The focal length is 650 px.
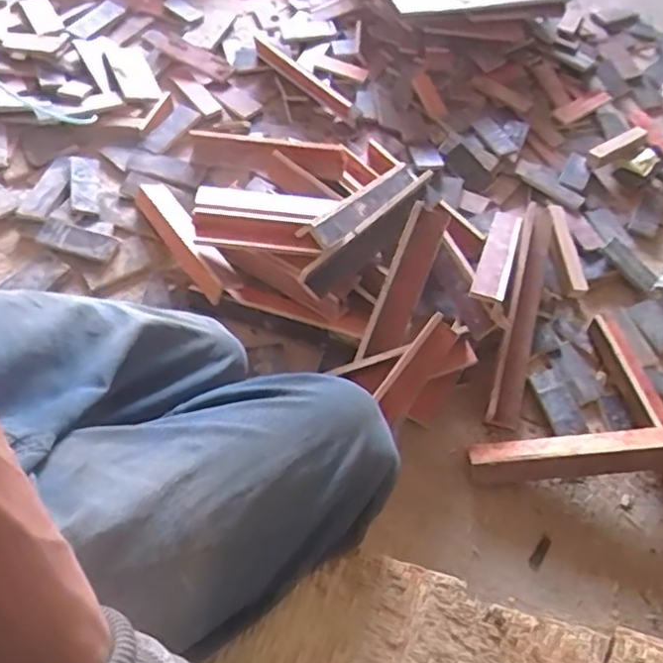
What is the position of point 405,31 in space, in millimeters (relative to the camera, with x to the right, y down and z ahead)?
(193, -780, 1684)

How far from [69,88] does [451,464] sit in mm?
1282

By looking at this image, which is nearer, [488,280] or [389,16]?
[488,280]

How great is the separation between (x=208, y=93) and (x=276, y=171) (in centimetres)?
36.7

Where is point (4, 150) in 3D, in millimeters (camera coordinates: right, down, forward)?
(-759, -421, 1501)

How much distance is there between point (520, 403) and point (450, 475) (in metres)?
0.200

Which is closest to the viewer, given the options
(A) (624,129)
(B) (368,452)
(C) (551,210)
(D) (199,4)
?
(B) (368,452)

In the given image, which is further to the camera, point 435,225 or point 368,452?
point 435,225

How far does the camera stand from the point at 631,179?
1.522 meters

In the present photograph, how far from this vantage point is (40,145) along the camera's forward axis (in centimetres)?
157.0

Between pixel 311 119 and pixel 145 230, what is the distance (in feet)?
1.661

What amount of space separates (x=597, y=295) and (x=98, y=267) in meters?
1.069

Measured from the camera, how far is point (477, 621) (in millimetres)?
457

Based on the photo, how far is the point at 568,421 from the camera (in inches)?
47.81

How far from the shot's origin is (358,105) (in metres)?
1.636

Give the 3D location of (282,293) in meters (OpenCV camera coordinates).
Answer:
(-0.101, -0.078, 1.344)

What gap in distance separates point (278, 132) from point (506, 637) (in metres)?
1.412

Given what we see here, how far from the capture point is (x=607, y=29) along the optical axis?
5.850 feet

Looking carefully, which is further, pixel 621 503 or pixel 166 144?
pixel 166 144

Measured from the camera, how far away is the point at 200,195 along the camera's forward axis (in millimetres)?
1330

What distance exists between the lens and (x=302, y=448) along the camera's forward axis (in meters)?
0.452

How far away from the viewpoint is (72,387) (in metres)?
0.525

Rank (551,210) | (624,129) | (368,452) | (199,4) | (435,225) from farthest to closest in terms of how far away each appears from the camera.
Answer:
(199,4)
(624,129)
(551,210)
(435,225)
(368,452)
